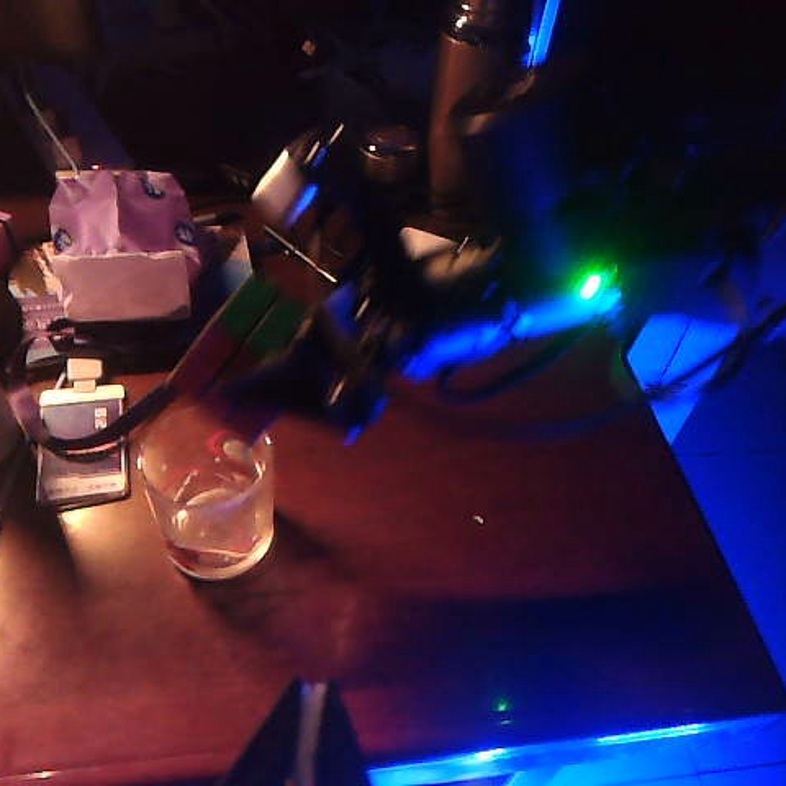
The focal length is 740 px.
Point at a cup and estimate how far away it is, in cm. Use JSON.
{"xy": [208, 474], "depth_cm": 49.2}
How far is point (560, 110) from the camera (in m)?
0.29
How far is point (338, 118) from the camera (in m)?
0.81
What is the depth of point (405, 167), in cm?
75.3
